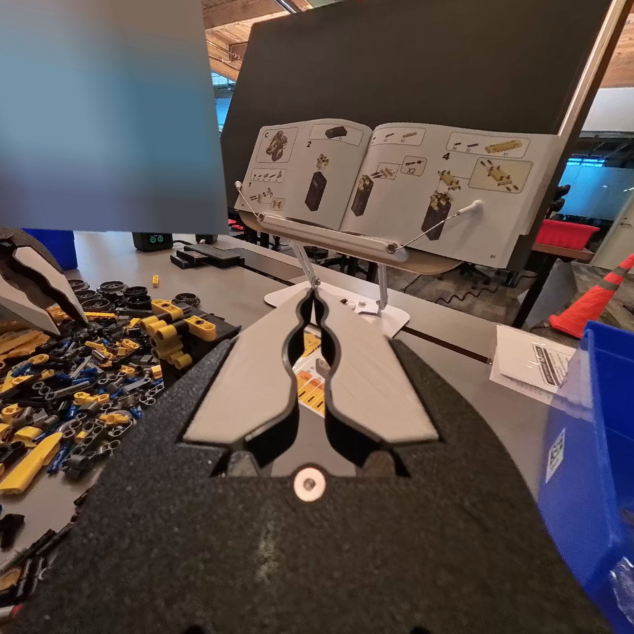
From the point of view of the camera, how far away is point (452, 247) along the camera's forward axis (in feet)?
0.91

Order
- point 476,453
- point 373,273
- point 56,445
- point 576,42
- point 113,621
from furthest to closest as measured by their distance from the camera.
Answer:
point 373,273 > point 576,42 > point 56,445 > point 476,453 > point 113,621

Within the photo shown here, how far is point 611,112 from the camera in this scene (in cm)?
459.3

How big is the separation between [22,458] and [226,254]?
0.49m

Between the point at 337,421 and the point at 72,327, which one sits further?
the point at 72,327

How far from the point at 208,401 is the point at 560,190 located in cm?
218.0

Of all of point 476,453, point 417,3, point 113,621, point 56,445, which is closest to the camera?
point 113,621

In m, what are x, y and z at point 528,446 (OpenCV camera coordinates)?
(0.198, 0.122, 0.250)

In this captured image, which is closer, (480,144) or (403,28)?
(480,144)

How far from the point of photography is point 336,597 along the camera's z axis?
3.9cm

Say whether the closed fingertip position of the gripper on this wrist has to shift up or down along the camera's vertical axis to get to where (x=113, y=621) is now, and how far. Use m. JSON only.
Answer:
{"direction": "down", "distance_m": 0.057}

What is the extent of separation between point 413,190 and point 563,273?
1976 millimetres

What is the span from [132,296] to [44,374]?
162 millimetres

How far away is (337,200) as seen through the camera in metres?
0.33

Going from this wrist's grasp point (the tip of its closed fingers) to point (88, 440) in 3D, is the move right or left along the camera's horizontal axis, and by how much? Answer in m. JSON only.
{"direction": "left", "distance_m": 0.164}

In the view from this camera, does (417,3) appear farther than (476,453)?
Yes

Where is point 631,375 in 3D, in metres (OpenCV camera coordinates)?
(0.310, 0.057, 0.262)

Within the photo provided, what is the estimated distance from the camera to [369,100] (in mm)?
319

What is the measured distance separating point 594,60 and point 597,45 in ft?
0.04

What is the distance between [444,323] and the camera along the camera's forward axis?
0.47m

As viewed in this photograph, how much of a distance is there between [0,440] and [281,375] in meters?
0.25

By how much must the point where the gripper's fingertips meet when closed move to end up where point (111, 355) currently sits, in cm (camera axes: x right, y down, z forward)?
(-21.1, 5.4, 12.1)

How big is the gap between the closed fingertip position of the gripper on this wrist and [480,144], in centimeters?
25.5

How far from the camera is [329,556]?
43mm

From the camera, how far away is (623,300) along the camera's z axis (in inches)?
136.14

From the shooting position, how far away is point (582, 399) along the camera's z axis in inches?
7.11

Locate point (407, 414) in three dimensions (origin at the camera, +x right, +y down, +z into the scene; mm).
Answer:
(24, 26, 71)
